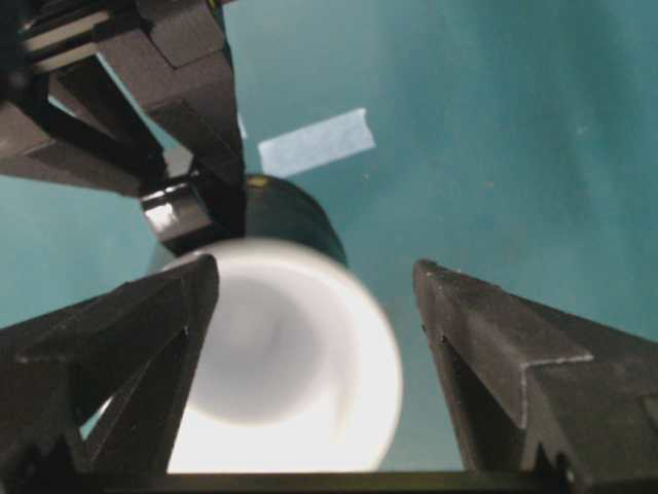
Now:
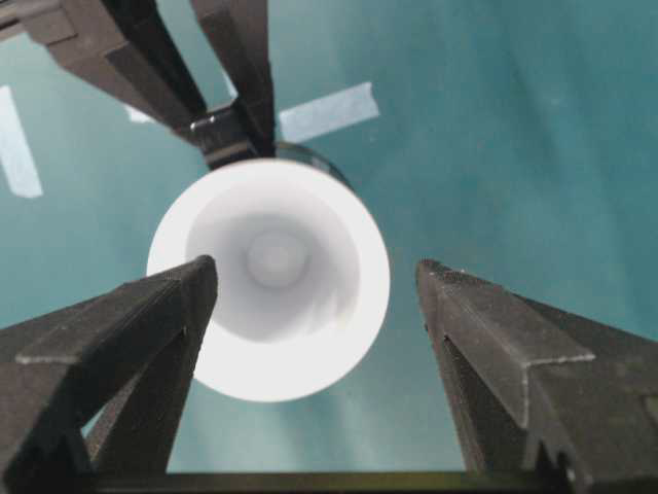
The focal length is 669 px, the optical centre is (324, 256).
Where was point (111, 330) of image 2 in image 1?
on the gripper
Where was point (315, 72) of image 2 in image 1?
[299, 96]
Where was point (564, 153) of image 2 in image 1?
[590, 189]
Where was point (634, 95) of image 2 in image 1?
out of view
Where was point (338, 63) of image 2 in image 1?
[326, 85]
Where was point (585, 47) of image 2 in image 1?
[616, 66]
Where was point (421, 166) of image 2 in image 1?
[424, 205]
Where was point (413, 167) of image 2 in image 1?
[415, 206]
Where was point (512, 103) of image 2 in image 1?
[530, 131]
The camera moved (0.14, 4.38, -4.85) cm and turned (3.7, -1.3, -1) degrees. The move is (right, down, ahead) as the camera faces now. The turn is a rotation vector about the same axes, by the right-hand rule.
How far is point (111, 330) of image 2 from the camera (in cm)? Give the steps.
Match in image 1: it moves with the camera, so can't triangulate
Depth ~ 10.3 cm
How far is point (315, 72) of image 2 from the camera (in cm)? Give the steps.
Match in image 1: (299, 96)
Lens distortion: small
With the camera's turn undone = (299, 96) rotated by (-3.7, 1.3, 1) degrees = (317, 141)
Shift in y = 141 - 72 = 69 px
Pixels from centre = 141 - 256 = -115 px
Depth = (focal length * move down - pixels from centre * move ahead) / shift = (669 * 4.38 - (-115) * (-4.85)) / 69 = (2930.22 - 557.75) / 69 = 2372.47 / 69 = 34.4 cm
